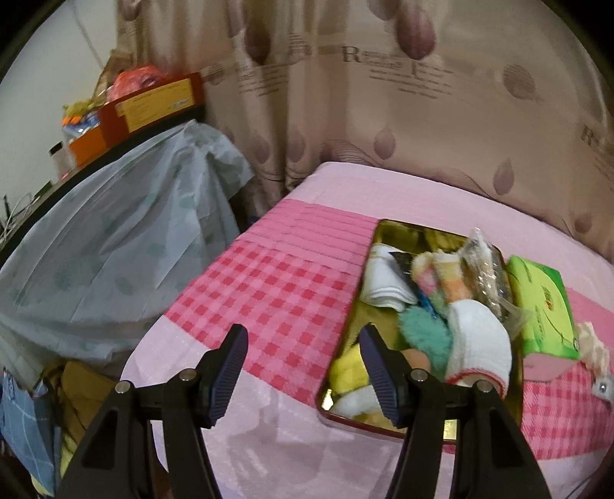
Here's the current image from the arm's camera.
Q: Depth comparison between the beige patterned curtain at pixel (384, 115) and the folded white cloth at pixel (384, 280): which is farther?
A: The beige patterned curtain sits farther back.
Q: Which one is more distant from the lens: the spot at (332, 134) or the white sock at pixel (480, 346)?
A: It's the spot at (332, 134).
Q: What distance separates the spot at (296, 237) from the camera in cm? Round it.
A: Approximately 35 centimeters.
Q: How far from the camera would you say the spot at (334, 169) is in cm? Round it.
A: Depth: 51 centimeters.
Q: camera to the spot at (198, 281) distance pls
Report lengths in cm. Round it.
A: I'd say 30 centimeters.
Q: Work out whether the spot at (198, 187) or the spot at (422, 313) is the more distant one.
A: The spot at (198, 187) is the farther one.
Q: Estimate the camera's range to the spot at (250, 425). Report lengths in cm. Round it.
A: Its depth is about 17 centimeters.
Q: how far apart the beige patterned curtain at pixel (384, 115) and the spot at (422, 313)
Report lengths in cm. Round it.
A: That's roughly 44 centimeters.
